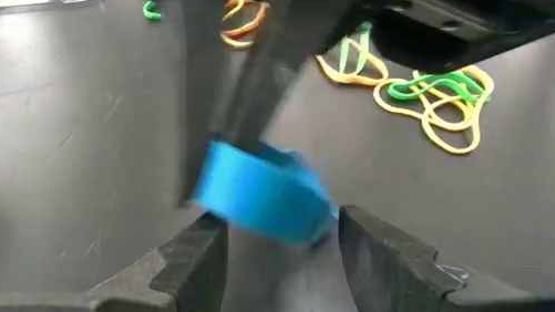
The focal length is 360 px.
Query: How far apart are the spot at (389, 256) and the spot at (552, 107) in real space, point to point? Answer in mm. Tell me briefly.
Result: I get 290 millimetres.
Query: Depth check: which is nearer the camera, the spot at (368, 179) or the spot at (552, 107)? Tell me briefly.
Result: That would be the spot at (368, 179).
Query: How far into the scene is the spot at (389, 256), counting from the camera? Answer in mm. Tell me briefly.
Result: It's 74 millimetres away.
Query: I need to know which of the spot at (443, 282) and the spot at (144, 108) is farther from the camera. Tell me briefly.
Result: That would be the spot at (144, 108).
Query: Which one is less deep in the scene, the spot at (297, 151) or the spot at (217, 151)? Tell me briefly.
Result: I'd say the spot at (217, 151).
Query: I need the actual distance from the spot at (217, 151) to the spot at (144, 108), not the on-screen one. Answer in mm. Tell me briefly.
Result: My estimate is 208 millimetres.
